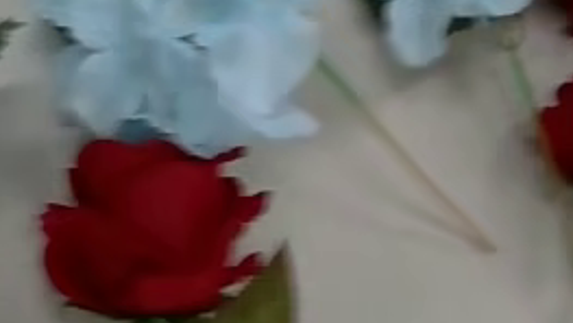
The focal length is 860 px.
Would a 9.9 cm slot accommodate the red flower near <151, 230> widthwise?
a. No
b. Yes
b.
